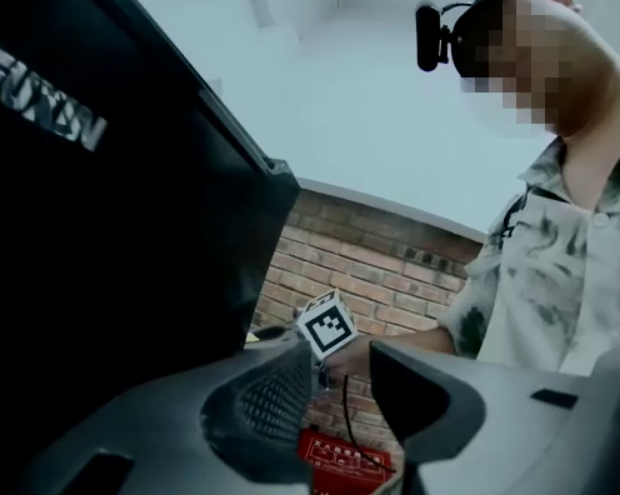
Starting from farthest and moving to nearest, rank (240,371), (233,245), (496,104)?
(496,104), (233,245), (240,371)

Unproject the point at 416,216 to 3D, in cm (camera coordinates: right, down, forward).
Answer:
(34.9, -10.3, 55.2)

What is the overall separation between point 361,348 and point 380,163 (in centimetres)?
53.1

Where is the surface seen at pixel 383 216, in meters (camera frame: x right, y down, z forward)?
(0.273, -0.117, 0.667)

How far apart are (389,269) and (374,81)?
0.778 m

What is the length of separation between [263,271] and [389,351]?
0.500 feet

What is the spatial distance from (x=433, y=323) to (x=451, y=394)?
0.695 m

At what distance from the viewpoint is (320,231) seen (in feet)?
2.346

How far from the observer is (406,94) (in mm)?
562

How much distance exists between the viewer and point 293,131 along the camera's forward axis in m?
0.623

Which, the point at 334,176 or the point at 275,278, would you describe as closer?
the point at 334,176

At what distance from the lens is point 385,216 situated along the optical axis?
0.665 meters

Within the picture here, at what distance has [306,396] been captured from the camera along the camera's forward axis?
0.103 metres

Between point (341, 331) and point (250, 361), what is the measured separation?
201 mm

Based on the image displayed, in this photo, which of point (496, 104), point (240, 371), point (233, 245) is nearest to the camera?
point (240, 371)

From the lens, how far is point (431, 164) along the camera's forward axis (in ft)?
1.656

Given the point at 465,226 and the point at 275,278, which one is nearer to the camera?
the point at 465,226

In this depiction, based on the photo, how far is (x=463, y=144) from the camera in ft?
1.600

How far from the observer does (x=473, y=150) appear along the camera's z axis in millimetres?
476

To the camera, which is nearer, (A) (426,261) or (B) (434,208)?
(B) (434,208)

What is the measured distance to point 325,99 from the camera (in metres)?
0.624

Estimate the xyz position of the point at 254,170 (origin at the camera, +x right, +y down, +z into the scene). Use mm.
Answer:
(-44, -59, 141)

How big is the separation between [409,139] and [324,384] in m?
0.726
